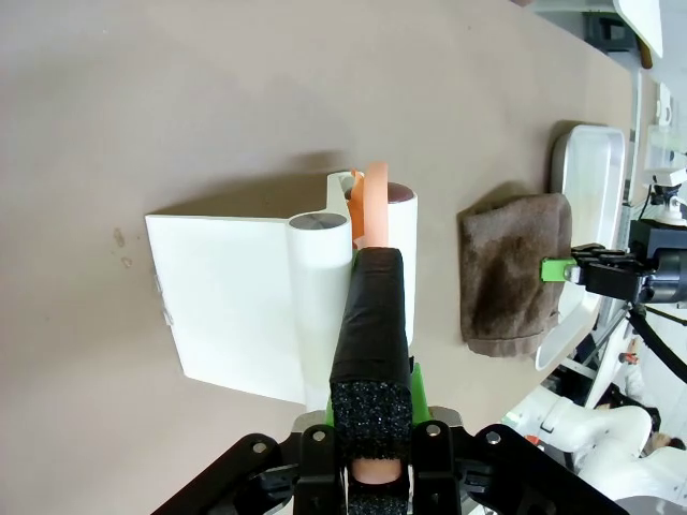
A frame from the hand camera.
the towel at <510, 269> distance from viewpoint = 0.363 meters
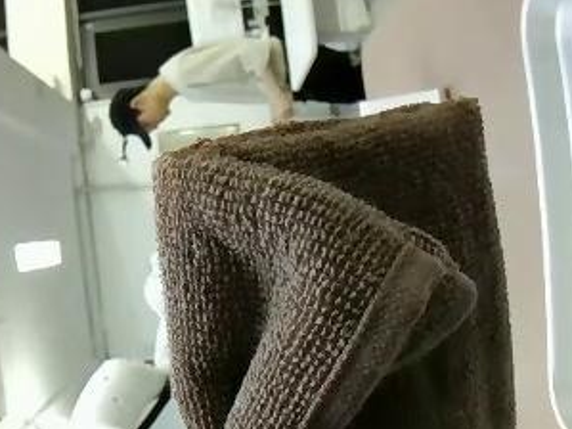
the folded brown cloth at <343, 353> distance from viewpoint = 0.108 meters
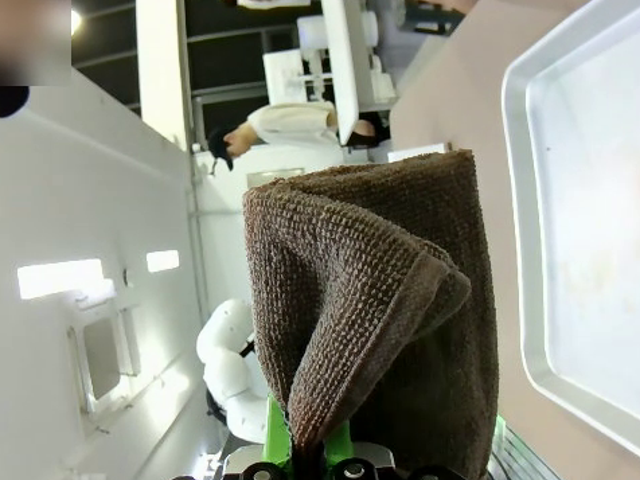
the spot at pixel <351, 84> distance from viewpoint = 1.983 meters
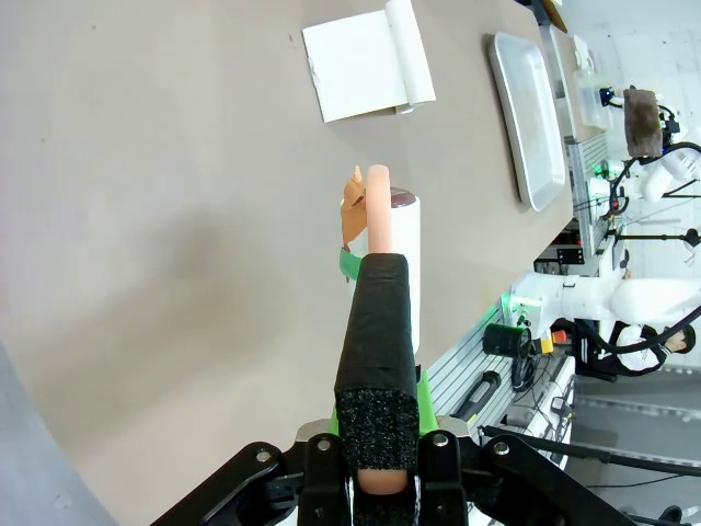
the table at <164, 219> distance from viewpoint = 0.279 meters
